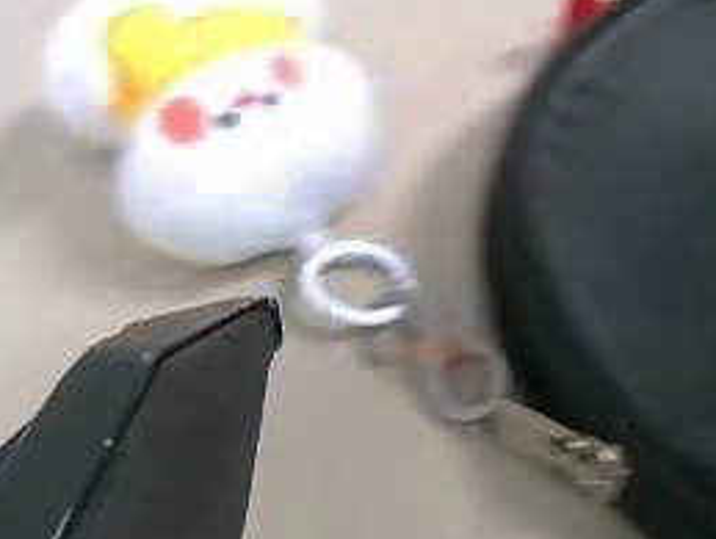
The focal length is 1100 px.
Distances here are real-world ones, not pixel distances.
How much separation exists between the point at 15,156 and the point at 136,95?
0.05 metres

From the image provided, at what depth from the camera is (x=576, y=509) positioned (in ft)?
0.59

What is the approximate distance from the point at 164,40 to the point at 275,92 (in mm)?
24

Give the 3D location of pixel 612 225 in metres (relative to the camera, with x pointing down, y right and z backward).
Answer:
(-0.008, 0.048, -0.203)

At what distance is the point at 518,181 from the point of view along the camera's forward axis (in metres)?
0.21

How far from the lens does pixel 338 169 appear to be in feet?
0.69

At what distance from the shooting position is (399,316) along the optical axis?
20.8cm

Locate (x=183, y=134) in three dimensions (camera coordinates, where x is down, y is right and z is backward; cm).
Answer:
(-2.4, -3.0, -20.4)

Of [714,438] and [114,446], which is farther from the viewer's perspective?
[714,438]

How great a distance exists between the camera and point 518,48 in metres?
0.26

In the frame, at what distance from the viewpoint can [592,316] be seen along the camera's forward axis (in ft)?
0.62

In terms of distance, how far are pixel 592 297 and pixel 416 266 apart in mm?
39

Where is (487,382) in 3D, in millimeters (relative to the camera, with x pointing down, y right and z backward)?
(20, 23, -193)

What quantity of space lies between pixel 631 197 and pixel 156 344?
0.461 feet

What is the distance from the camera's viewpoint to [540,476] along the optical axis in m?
0.18

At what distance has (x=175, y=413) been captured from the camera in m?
0.08

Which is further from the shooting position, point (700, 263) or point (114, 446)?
point (700, 263)

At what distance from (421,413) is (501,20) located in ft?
0.38

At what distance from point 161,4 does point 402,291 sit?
0.07 meters

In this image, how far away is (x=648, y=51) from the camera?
0.768 ft
